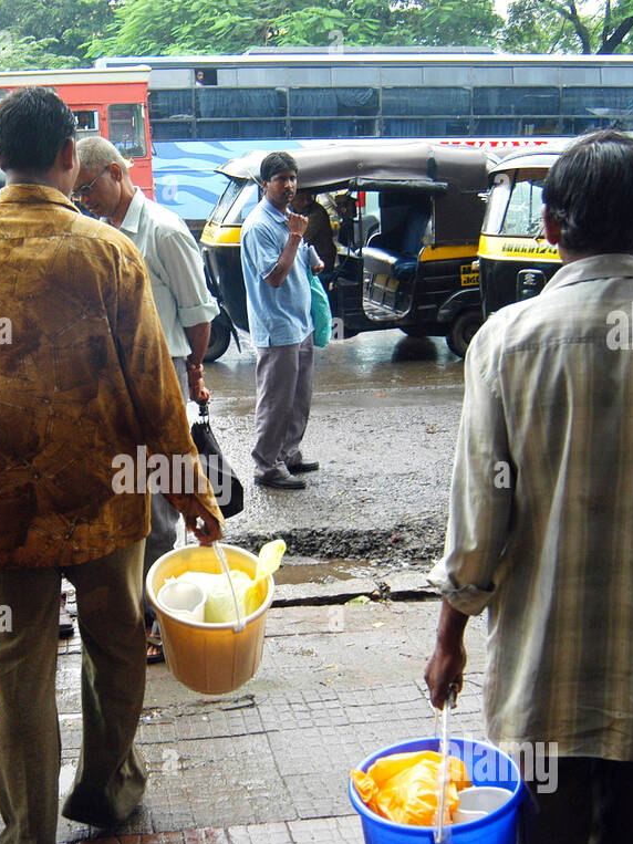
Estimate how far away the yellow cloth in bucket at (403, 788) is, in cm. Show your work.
Edges: (355, 789), (470, 781)
Physical size: about 24.6 cm
Apparent size = sqrt((470 - 355)^2 + (789 - 781)^2) = 115 px
Focal length: about 1100 px
Depth = focal length * physical size / apparent size = 1100 * 24.6 / 115 = 235.3 cm
